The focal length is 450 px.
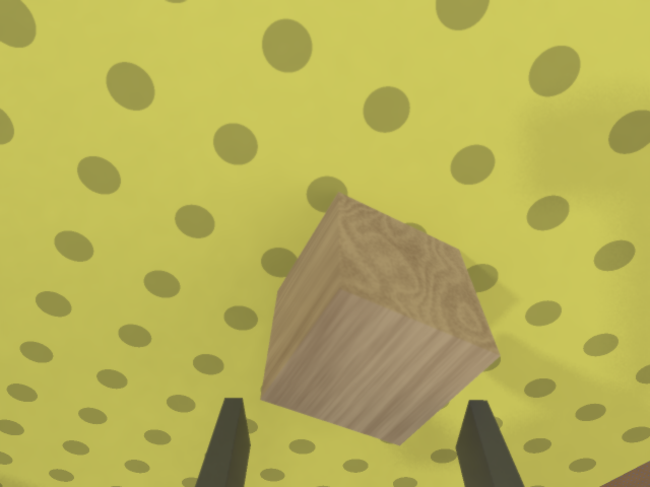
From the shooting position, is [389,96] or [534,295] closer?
[389,96]

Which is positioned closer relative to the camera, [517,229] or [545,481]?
[517,229]

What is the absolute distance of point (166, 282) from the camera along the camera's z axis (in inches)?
6.04

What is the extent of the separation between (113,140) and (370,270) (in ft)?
0.261

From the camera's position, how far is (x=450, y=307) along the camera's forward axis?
4.44 inches

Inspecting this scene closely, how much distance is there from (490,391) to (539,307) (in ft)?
0.153

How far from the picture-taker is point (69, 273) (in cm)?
15.2

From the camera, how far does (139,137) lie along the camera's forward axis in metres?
0.124

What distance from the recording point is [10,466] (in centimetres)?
22.3

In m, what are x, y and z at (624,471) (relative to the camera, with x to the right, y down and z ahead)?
(0.143, 0.109, 0.215)

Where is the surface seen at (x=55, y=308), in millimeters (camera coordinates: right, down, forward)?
(-97, 24, 162)

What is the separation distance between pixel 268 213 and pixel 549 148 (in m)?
0.082

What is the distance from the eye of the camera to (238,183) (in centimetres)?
13.1

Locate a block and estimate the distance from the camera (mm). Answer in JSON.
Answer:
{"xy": [375, 326], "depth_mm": 102}

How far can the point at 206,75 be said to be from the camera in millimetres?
114

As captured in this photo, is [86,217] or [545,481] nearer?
[86,217]

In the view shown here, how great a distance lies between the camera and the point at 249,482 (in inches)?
8.98

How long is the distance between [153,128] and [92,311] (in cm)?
7.8
